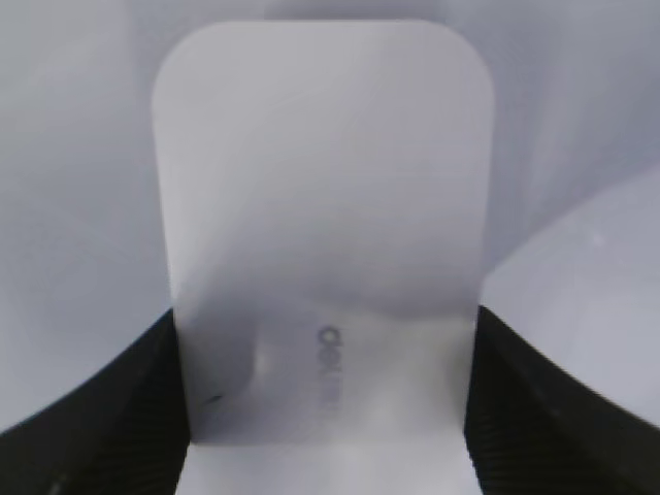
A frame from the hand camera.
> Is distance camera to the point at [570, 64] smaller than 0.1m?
no
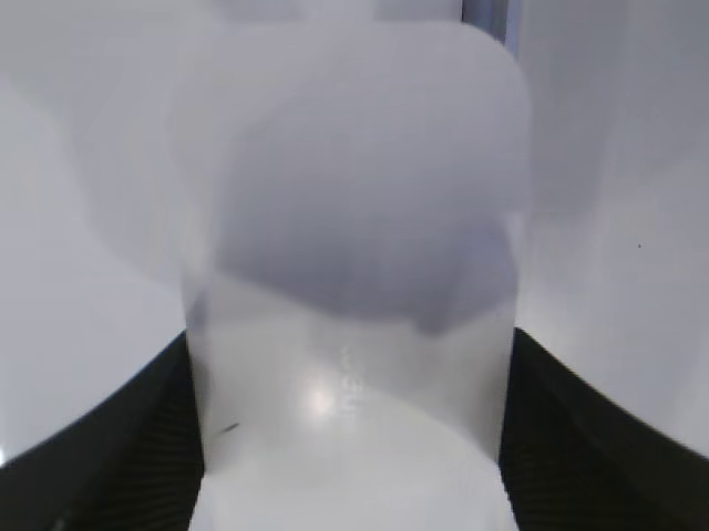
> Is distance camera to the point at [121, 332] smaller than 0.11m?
no
